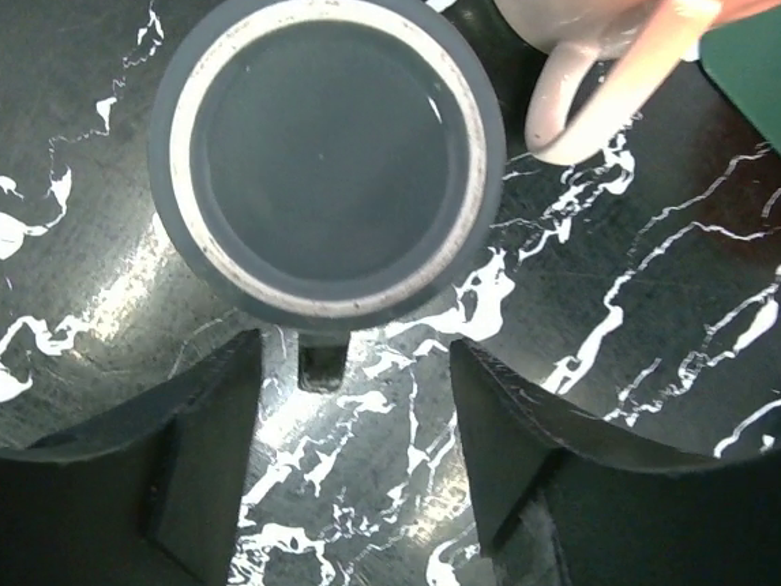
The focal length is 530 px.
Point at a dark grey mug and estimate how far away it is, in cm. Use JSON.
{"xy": [325, 166], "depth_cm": 11.9}
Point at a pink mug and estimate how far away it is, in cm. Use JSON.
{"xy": [609, 3], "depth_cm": 14.2}
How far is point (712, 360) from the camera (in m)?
0.24
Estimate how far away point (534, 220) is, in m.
0.21
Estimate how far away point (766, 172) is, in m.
0.22
